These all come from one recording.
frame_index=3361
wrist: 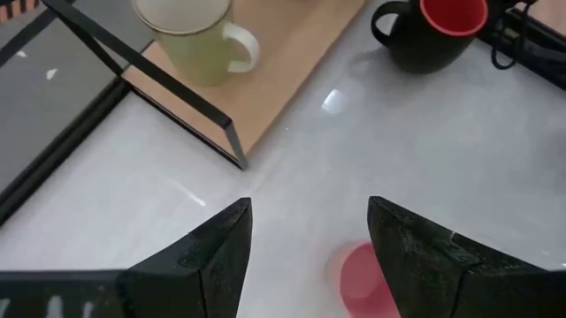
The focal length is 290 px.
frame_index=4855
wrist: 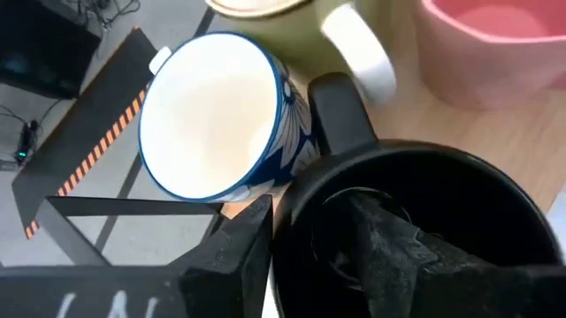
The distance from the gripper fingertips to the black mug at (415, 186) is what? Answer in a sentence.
From the end effector fingertips to the black mug at (415, 186) it is 0.049 m.
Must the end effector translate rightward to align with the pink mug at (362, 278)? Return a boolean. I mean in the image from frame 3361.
True
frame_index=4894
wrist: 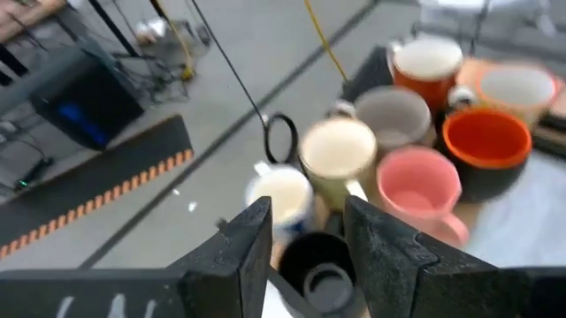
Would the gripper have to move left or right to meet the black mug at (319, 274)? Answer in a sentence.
Horizontally, the black mug at (319, 274) is offset from the gripper to the right.
